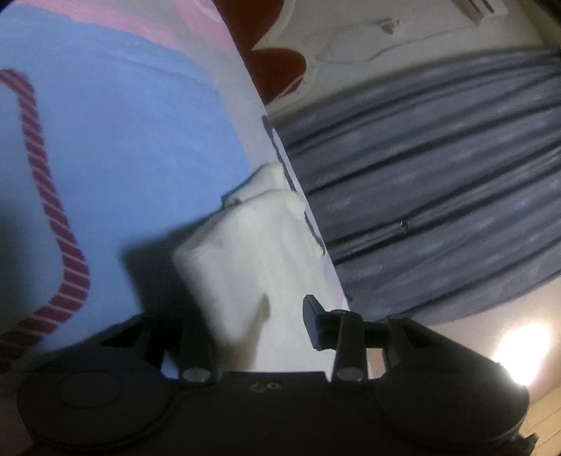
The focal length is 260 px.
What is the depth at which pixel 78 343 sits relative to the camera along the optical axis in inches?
2.81

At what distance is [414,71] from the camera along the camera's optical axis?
103.8 cm

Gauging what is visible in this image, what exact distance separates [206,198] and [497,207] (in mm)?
1554

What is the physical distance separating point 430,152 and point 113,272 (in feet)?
4.458

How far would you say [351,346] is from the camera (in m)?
0.076

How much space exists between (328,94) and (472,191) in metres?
0.915

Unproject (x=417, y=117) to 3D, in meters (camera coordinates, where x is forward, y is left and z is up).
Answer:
(1.027, -0.694, 0.589)

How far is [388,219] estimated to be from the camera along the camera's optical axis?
1.267 meters

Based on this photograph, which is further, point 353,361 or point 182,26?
point 182,26

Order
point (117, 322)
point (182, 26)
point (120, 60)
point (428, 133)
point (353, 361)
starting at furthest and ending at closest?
1. point (428, 133)
2. point (182, 26)
3. point (120, 60)
4. point (117, 322)
5. point (353, 361)

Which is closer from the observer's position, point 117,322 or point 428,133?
point 117,322

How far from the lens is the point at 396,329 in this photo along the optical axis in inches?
3.34

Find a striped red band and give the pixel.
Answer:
(53, 210)

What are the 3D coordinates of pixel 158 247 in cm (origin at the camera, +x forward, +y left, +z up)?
(13.0, 6.2, -0.4)

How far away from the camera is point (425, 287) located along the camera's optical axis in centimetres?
124.9

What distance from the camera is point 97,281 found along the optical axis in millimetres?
90

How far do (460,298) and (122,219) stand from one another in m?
1.568

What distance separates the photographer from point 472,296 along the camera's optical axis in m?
1.141
